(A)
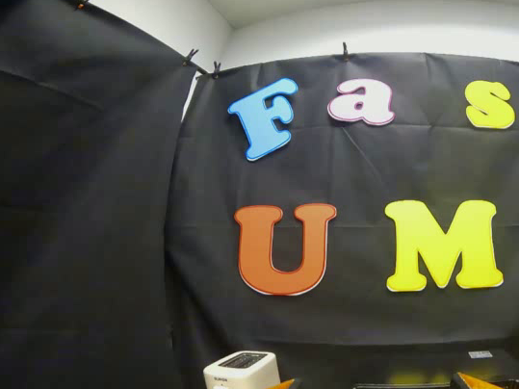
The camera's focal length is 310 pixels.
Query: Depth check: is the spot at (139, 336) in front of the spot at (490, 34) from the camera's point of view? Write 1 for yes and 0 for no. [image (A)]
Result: 1
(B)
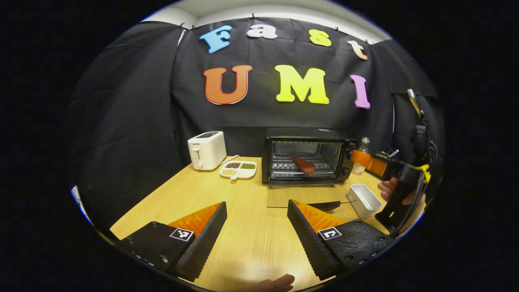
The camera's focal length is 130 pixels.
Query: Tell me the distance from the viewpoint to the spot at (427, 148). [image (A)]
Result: 0.828m, roughly.
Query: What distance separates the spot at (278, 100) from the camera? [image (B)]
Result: It's about 0.671m away.
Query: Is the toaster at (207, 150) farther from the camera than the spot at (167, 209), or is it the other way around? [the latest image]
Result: The toaster at (207, 150), it's more distant.
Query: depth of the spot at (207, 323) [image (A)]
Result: I'd estimate 0.849m.
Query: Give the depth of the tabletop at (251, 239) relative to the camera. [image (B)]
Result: Its depth is about 0.215m.
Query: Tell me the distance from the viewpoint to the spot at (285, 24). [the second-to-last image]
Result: Roughly 1.505m.
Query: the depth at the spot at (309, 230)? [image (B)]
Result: It's about 0.075m away.
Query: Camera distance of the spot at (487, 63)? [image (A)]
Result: Looks like 0.828m.
